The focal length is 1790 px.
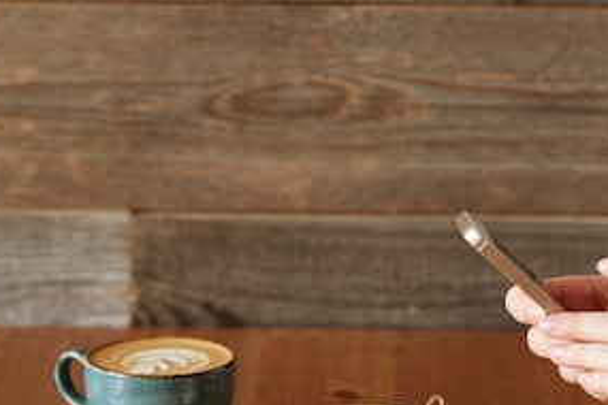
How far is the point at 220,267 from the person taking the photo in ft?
6.38

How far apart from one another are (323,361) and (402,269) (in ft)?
0.87

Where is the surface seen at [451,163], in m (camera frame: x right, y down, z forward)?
(0.16, -0.04, 1.91)

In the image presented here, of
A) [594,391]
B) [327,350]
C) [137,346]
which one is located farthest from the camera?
[327,350]

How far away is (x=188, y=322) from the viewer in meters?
1.96

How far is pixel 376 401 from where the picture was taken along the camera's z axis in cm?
158

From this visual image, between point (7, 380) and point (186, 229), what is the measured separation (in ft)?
1.21

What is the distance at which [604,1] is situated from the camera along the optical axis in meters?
1.86

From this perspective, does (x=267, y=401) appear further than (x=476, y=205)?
No

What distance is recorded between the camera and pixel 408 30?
188 centimetres

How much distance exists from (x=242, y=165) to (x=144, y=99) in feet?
0.41

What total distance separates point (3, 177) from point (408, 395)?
1.84 feet

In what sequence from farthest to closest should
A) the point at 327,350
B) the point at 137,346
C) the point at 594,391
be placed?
the point at 327,350 > the point at 137,346 > the point at 594,391

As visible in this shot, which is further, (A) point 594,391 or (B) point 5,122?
(B) point 5,122

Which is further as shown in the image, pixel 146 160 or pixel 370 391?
pixel 146 160

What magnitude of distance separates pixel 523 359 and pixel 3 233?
60 cm

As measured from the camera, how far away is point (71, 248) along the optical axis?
1.95 metres

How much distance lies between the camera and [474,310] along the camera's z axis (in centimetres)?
195

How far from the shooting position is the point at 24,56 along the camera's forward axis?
1.89 meters

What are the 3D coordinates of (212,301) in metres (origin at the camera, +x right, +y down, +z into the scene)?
(-0.10, 0.11, 1.96)

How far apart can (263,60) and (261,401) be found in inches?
18.1

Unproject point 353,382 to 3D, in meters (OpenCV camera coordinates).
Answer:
(0.04, 0.17, 1.63)

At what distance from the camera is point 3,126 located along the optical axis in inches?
75.2
